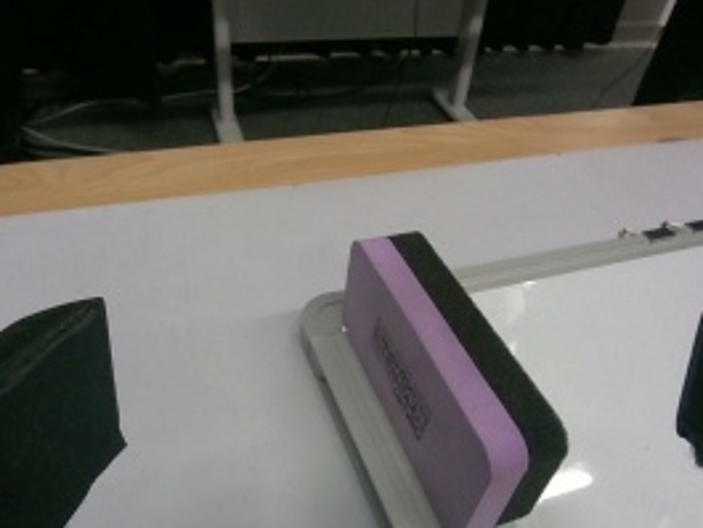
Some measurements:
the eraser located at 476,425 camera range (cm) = 16.3
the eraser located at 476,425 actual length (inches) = 4.3
